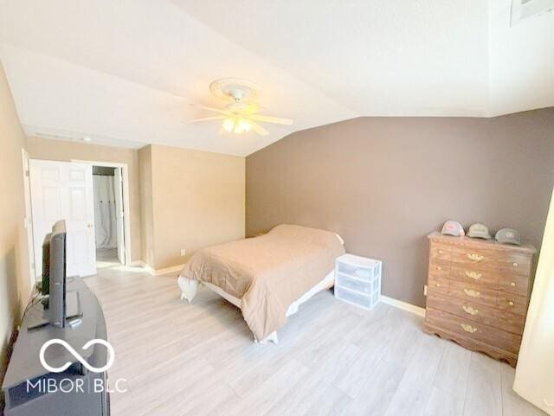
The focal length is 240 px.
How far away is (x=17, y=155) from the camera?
7.60 feet

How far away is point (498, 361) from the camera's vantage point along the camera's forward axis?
208cm

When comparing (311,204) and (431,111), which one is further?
(311,204)

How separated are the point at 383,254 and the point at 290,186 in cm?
184

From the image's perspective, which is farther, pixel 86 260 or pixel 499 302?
pixel 86 260

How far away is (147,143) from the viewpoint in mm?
3740

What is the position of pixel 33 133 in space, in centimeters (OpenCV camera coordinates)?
(-337, -103, 326)

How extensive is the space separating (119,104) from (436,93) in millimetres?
3158

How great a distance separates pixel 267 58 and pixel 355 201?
2.28m

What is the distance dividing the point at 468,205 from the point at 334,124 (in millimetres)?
1978

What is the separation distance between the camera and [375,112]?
288cm

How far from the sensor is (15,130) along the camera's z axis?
2227 mm

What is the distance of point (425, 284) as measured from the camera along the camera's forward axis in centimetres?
282

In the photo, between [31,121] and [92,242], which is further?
[92,242]

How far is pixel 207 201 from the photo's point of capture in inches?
178

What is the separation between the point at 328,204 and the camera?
367 cm

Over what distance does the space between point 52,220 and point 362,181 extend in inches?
184

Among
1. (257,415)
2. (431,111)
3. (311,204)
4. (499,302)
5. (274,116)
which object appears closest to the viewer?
(257,415)

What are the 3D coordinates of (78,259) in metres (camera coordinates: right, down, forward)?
(-3.25, 0.85, 3.87)

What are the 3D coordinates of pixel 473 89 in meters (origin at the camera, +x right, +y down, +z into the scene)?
(1.50, -0.90, 1.80)

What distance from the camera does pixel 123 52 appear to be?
5.62ft

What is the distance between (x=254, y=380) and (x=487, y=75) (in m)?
2.74

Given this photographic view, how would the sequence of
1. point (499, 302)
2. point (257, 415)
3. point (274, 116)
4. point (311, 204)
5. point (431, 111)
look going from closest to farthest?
point (257, 415) < point (499, 302) < point (431, 111) < point (274, 116) < point (311, 204)
